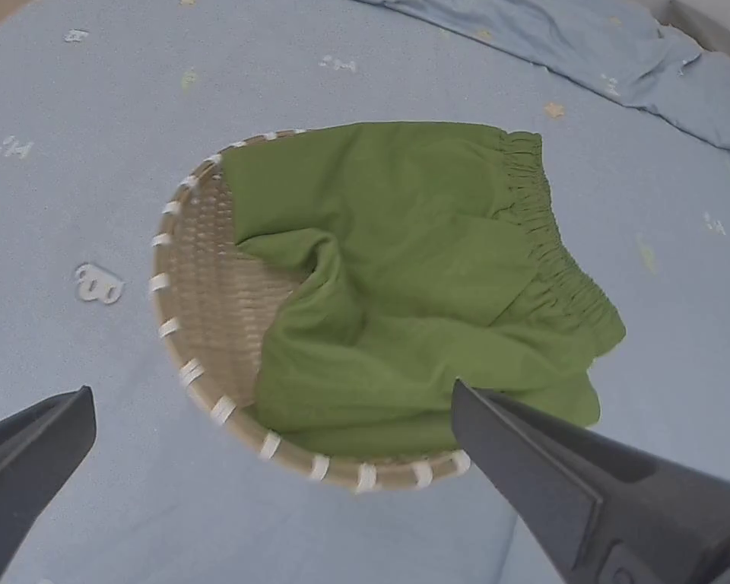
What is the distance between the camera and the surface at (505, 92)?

Roughly 522 millimetres.

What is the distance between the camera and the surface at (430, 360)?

Roughly 236 millimetres.

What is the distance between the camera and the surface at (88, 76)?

Roughly 380 millimetres.

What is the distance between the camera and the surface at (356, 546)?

Roughly 266 millimetres.

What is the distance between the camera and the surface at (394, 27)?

Roughly 544 millimetres.

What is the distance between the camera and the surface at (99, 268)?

Roughly 294 millimetres.

